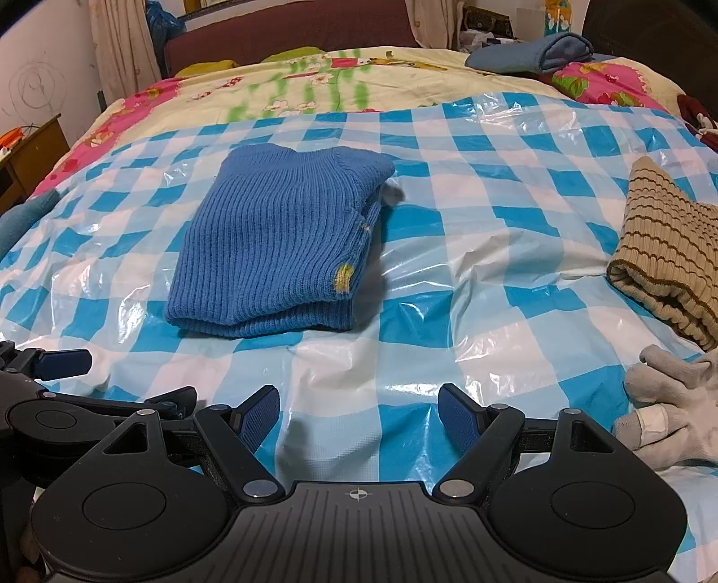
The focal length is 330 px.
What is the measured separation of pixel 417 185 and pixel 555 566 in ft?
1.16

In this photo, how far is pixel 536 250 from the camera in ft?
0.84

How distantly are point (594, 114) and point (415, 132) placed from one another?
1.052ft

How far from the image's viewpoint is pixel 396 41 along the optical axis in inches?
59.40

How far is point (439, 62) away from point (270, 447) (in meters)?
1.08

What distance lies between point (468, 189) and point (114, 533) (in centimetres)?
36.9

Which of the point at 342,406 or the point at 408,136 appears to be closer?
the point at 342,406

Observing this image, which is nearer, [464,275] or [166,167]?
[464,275]

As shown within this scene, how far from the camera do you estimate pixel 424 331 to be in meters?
0.24

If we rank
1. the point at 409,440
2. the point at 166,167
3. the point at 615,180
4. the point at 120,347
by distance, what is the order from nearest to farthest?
the point at 409,440
the point at 120,347
the point at 615,180
the point at 166,167

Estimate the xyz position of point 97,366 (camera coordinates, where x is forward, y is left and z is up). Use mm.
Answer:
(228, 232, -50)

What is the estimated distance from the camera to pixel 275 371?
212 mm

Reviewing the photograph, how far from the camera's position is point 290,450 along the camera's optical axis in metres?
0.17

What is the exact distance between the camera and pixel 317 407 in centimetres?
18.8

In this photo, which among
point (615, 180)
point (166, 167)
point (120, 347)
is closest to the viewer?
point (120, 347)

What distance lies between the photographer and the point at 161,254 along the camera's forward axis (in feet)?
0.99

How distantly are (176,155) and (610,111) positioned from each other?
0.76 meters

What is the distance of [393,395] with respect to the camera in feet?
0.65

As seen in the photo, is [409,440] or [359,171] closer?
[409,440]

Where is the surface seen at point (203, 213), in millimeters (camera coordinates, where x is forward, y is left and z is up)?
(271, 141, 88)

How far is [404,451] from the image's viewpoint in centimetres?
17.4

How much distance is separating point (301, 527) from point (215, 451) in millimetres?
33

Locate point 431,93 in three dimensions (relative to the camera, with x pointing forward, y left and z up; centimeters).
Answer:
(49.9, -12.8, 38.8)
